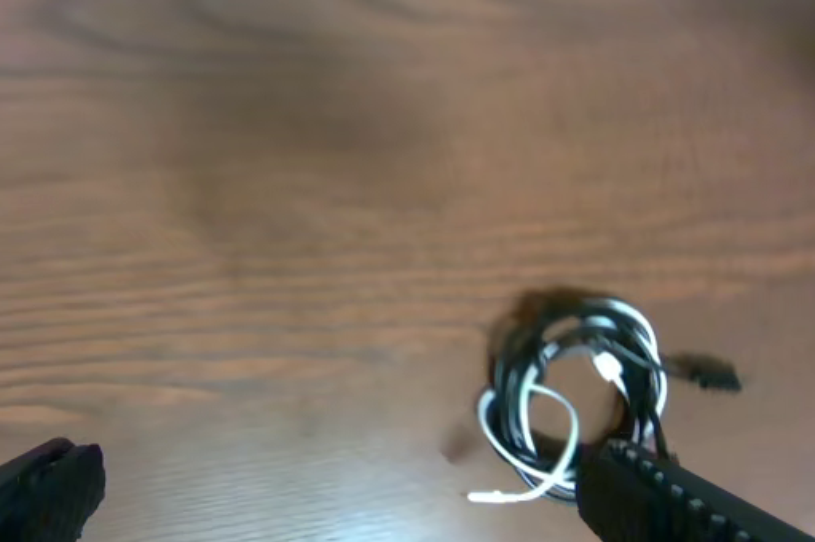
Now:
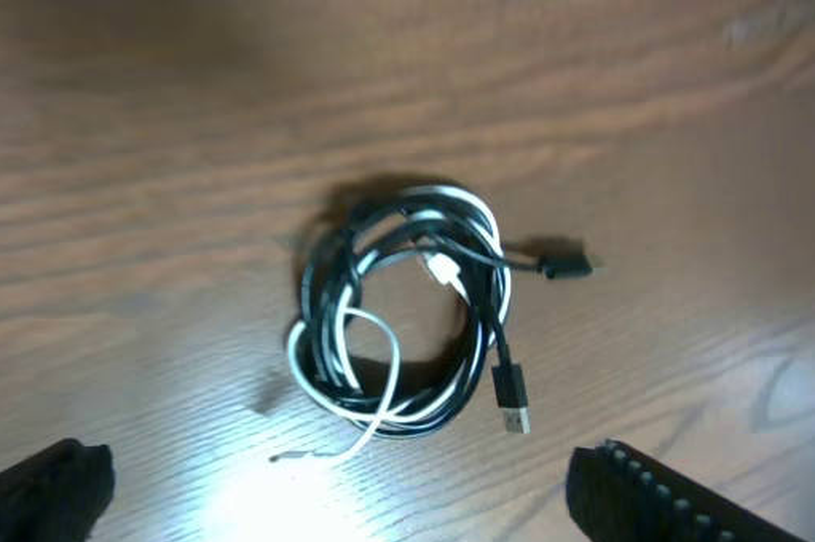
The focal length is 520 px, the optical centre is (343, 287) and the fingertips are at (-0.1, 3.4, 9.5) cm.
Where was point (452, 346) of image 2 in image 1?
[611, 432]
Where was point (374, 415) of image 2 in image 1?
[549, 475]
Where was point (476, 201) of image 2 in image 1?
[638, 316]
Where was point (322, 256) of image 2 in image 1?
[512, 343]
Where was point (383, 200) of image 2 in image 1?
[566, 306]
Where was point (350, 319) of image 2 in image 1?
[533, 395]
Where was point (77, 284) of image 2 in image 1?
[336, 337]
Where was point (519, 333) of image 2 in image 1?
[672, 431]
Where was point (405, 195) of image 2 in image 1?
[583, 304]
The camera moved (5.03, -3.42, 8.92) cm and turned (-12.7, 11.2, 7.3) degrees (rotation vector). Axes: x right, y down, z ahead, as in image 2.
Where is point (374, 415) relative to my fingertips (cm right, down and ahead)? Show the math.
In image 1: (549, 475)
Lens distortion: small
With the camera's turn undone = (549, 475) rotated by (12.7, -11.2, -7.3) degrees = (445, 327)
Shift in y = 327 - 415 = -88 px
Pixels from centre = 327 - 287 = 40 px
Depth = (focal length * move down - pixels from centre * move ahead) / shift = (520 * (-3.42) - 40 * 8.92) / (-88) = (-1778.4 - 356.8) / (-88) = -2135.2 / (-88) = 24.3 cm
Right of the camera = (x - centre x) * depth / focal length = (374 - 343) * 24.3 / 520 = 1.4 cm
Down from the camera = (y - centre y) * depth / focal length = (415 - 287) * 24.3 / 520 = 6.0 cm
From the fingertips = (right, down, depth) - fingertips = (1.4, 6.0, 24.3) - (-0.1, 3.4, 9.5) = (1.5, 2.6, 14.8) cm
Would closing now pinch that exact spot? no
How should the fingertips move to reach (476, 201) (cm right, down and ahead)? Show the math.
In image 1: (638, 316)
Lens distortion: small, but the shift is too small to rely on once the turn is undone
Estimated depth ~ 26.6 cm
Right of the camera = (x - centre x) * depth / focal length = (476 - 343) * 26.6 / 520 = 6.8 cm
Down from the camera = (y - centre y) * depth / focal length = (201 - 287) * 26.6 / 520 = -4.4 cm
From the fingertips = (right, down, depth) - fingertips = (6.8, -4.4, 26.6) - (-0.1, 3.4, 9.5) = (6.9, -7.8, 17.1) cm
Would closing now pinch that exact spot? no
